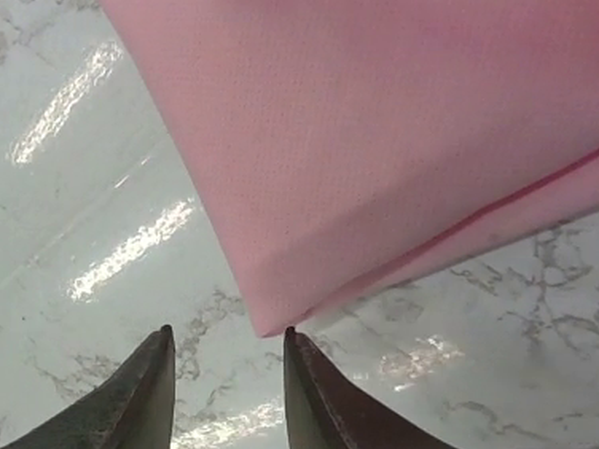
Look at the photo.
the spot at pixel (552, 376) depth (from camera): 151 mm
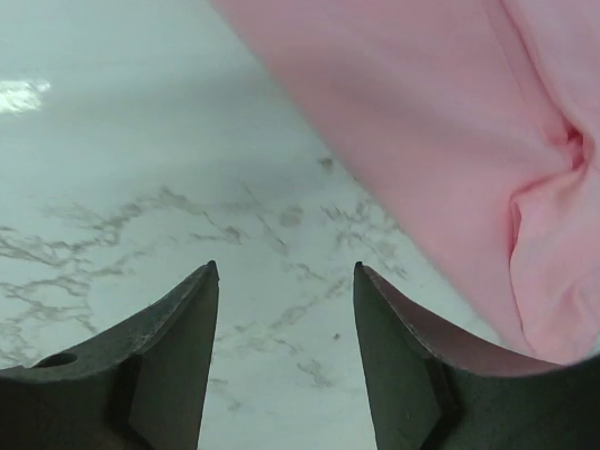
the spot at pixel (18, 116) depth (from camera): 157 mm
